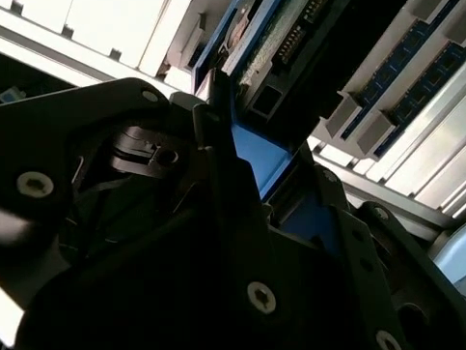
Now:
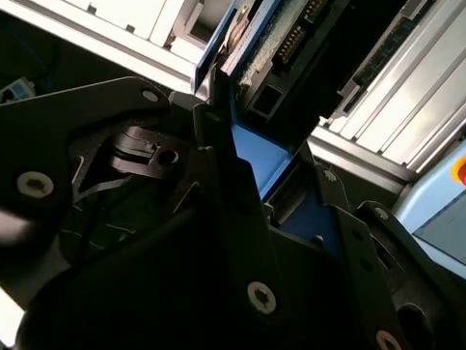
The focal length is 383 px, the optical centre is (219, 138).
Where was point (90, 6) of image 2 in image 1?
[65, 28]
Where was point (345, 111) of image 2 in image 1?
[376, 154]
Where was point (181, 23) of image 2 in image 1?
[177, 49]
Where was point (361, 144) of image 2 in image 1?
[390, 186]
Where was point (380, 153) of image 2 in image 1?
[412, 196]
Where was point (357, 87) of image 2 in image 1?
[391, 126]
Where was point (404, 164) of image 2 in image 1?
[440, 209]
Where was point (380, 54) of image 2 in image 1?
[420, 87]
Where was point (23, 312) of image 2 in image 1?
on the gripper
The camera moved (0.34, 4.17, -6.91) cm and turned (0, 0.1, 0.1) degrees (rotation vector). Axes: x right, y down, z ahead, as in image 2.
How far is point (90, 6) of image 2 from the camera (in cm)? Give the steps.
Match in image 1: (65, 28)
Lens distortion: small
Corrected for the turn = (65, 28) rotated by (0, -0.1, -0.1) degrees = (64, 28)
Shift in x = 64 − 90 = -26 px
Pixels from centre = 64 − 219 = -155 px
Depth = (focal length × move right − pixels from centre × move ahead) / shift = (383 × 0.34 − (-155) × (-6.91)) / (-26) = (130.22 − 1071.05) / (-26) = -940.83 / (-26) = 36.2 cm
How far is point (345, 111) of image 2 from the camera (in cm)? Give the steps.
Match in image 1: (376, 154)
Lens distortion: small
Corrected for the turn = (376, 154) rotated by (0, -0.1, -0.1) degrees = (375, 154)
Shift in y = 154 − 111 = 43 px
Pixels from centre = 154 − 138 = 16 px
Depth = (focal length × move down − pixels from centre × move ahead) / shift = (383 × 4.17 − 16 × (-6.91)) / 43 = (1597.11 − (-110.56)) / 43 = 1707.67 / 43 = 39.7 cm
